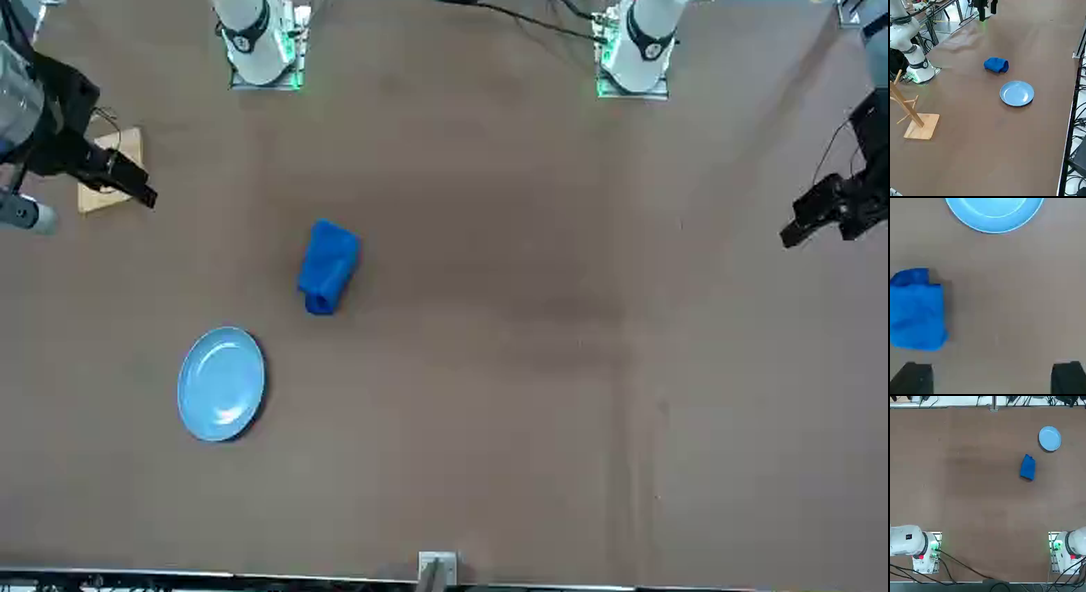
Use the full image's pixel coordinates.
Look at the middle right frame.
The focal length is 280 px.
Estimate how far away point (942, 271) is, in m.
0.579
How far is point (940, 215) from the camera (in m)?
0.551
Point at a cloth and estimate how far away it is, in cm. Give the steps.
Pixel: (917, 310)
Opposite edges: (916, 268), (916, 349)
Span in the image = 349 - 268 = 81 px
Physical span ≈ 17.0 cm
Distance from the camera = focal length × physical span / span in the image = 280 × 17.0 / 81 = 58.8 cm
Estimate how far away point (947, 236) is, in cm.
56.2
